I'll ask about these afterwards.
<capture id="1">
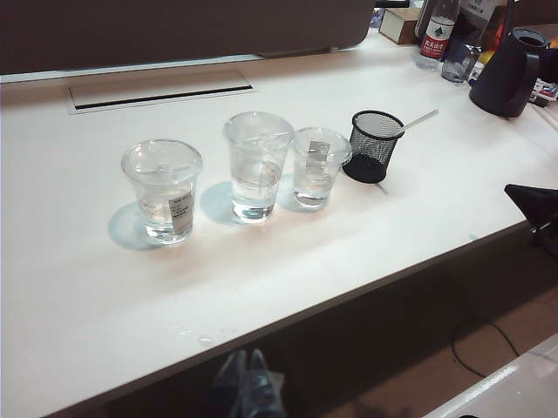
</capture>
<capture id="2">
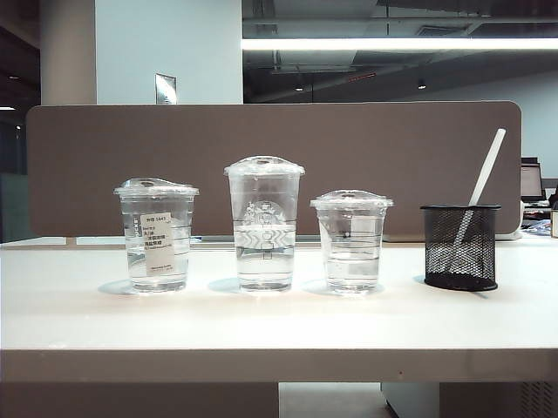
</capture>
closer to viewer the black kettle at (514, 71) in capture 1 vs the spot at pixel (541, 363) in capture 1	the spot at pixel (541, 363) in capture 1
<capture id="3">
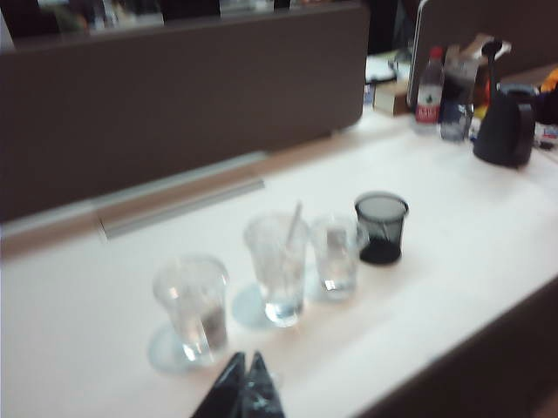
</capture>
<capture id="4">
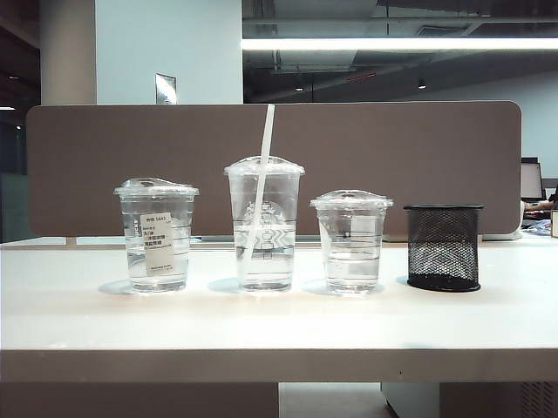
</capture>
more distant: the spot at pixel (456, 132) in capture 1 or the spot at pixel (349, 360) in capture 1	the spot at pixel (349, 360) in capture 1
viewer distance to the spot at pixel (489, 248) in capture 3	74cm
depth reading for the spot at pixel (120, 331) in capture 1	46cm
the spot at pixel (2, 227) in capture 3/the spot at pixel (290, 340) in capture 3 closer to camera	the spot at pixel (290, 340) in capture 3
